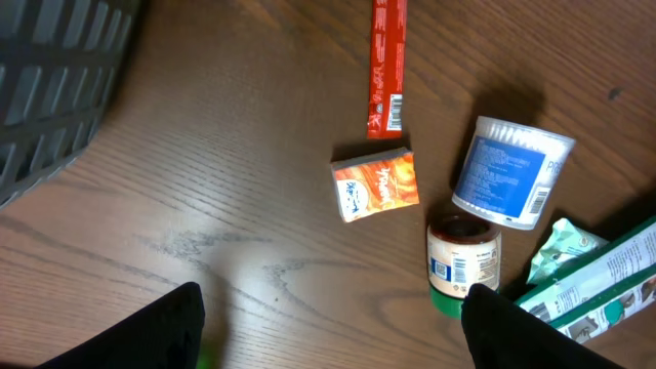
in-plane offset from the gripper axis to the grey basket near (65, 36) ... Left 12.3 centimetres / up 6.7 centimetres
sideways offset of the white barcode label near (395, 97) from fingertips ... Right 5.8 centimetres
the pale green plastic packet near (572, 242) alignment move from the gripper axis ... Right 26.6 centimetres / down 14.4 centimetres
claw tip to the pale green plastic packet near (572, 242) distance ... 37.9 centimetres
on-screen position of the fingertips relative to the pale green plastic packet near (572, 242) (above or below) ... Below
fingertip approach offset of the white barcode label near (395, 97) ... 23.1 centimetres
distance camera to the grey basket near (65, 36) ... 15.3 centimetres
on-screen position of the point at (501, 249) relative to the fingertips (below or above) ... Above
